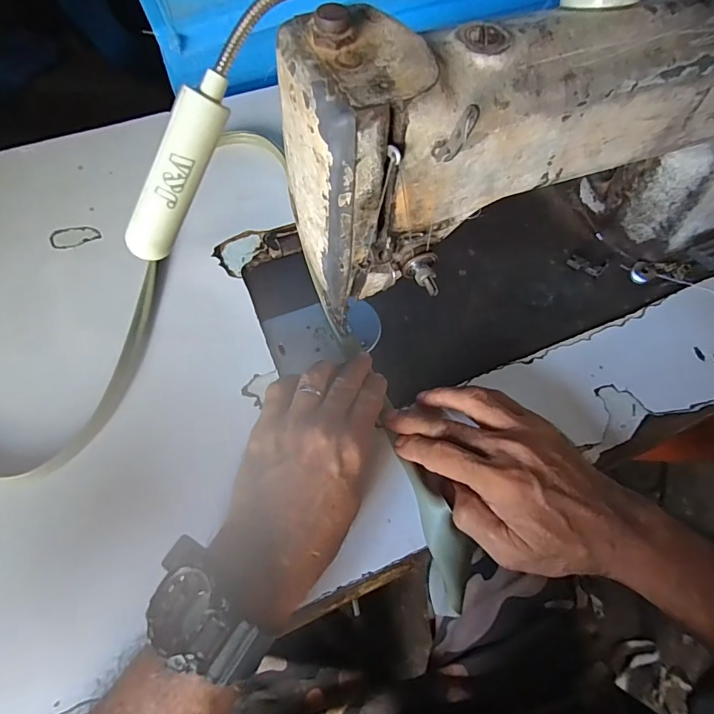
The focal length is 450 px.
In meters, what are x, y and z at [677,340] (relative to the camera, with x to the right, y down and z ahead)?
(0.282, -0.016, 0.398)

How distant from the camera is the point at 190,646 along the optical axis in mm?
227

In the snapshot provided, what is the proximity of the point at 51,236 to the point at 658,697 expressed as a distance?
1.282m

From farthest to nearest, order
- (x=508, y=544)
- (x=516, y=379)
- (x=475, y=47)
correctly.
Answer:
(x=516, y=379), (x=508, y=544), (x=475, y=47)

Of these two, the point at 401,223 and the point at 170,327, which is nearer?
the point at 401,223

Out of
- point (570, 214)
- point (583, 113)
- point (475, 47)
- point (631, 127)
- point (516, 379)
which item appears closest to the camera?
point (475, 47)

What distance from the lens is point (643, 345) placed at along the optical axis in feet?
1.289

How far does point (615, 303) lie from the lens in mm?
415

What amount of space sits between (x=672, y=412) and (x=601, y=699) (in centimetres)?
29.4

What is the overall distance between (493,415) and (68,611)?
0.303m

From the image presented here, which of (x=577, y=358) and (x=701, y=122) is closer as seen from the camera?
(x=701, y=122)

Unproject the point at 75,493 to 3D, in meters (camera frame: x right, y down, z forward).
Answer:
(-0.198, 0.095, 0.325)

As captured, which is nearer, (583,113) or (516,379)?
(583,113)

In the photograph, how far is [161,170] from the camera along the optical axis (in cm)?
19.7

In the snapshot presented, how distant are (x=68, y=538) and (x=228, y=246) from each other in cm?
26.3

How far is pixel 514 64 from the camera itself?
0.641 feet

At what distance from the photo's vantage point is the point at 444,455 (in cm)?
30.3

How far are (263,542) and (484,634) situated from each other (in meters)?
0.356

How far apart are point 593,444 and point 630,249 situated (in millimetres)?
202

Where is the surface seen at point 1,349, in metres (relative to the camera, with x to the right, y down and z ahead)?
(-0.301, -0.007, 0.381)

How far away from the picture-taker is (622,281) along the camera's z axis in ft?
1.397

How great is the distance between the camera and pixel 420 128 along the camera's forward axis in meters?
0.184

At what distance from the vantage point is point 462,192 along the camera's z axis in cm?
23.3
